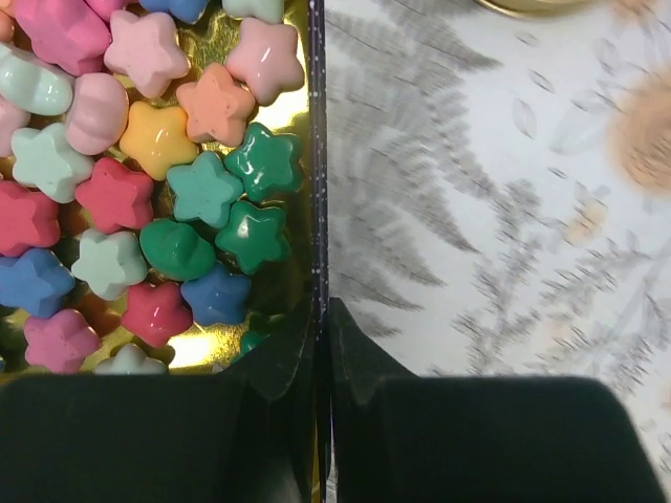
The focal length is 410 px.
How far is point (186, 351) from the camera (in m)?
0.149
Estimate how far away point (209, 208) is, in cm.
12.4
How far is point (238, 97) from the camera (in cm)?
11.8
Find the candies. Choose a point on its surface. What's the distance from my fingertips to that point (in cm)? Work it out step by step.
Where the fingertips would meet: at (323, 305), depth: about 14.9 cm
Candies: at (158, 157), depth: about 12.3 cm
Ahead = object depth - fingertip depth = 12.3 - 14.9 = -2.6 cm
Right of the fingertips: about -4.9 cm
Down from the fingertips: about -4.7 cm
Straight-line distance = sqrt(ahead^2 + right^2 + down^2) = sqrt((-2.6)^2 + (-4.9)^2 + (-4.7)^2) = 7.3 cm
